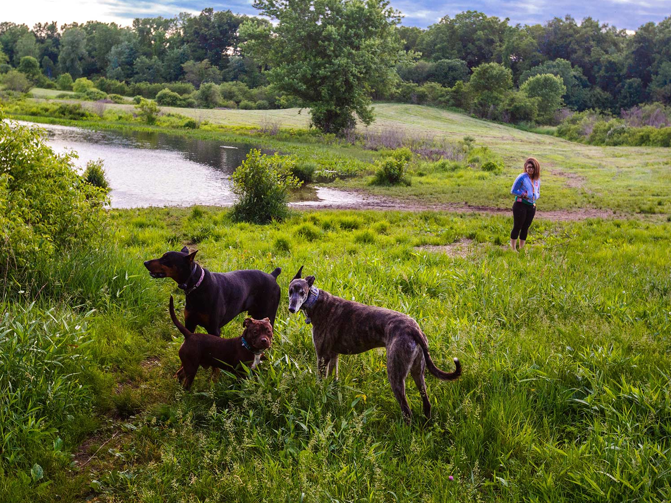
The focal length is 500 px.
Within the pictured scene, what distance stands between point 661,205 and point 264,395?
55.4 ft

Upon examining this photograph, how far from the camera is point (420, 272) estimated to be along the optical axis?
731 centimetres

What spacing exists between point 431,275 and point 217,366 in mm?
3886

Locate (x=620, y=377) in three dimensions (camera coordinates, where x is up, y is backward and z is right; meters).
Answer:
(-1.08, -4.24, 2.45)

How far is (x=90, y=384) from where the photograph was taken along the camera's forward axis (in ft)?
14.2

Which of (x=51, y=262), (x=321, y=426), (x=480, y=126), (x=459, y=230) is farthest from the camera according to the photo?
(x=480, y=126)

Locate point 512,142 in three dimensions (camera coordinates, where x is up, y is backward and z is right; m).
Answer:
(9.43, -42.65, 15.24)

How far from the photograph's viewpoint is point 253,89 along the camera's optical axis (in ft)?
256

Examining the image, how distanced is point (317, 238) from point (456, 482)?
7986 mm

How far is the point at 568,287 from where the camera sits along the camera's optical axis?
6862 millimetres

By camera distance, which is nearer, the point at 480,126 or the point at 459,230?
the point at 459,230

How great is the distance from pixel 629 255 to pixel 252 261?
6.97m

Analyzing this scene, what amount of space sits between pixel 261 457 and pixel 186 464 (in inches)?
20.2

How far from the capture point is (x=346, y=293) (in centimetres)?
606

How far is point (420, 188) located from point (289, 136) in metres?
21.3

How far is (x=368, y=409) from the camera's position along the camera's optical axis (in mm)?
3927

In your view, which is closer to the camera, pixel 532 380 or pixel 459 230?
pixel 532 380

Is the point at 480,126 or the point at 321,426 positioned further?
the point at 480,126

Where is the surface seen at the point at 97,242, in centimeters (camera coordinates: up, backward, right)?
(12, -689, -330)

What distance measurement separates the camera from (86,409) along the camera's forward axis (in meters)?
4.06

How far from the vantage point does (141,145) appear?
31299mm

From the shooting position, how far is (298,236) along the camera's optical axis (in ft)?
35.1

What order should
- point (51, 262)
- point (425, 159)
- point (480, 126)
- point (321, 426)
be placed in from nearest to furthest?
point (321, 426)
point (51, 262)
point (425, 159)
point (480, 126)
